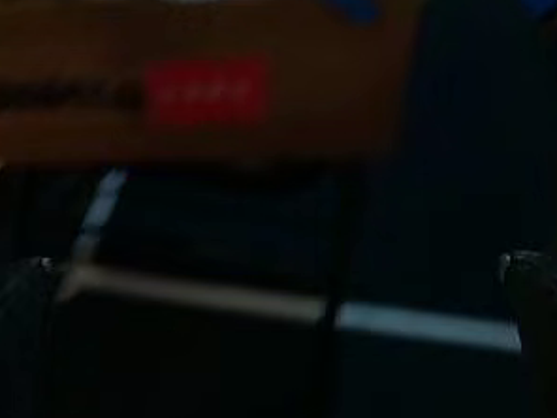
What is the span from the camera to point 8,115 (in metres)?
0.613

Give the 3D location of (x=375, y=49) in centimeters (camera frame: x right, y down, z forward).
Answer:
(7.3, -12.2, 58.9)

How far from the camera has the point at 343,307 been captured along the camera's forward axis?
1.054 metres

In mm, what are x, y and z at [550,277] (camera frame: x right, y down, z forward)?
(35, 9, 101)

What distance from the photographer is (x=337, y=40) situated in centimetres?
57.8

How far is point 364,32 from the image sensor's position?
1.891ft

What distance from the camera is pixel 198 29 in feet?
1.822

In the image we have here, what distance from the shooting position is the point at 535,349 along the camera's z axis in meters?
0.104

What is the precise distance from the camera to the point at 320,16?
0.560 m

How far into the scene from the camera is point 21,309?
0.291ft

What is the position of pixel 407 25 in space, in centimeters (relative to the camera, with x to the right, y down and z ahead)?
(9.5, -13.7, 57.4)

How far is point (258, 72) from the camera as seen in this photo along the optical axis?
0.593 meters
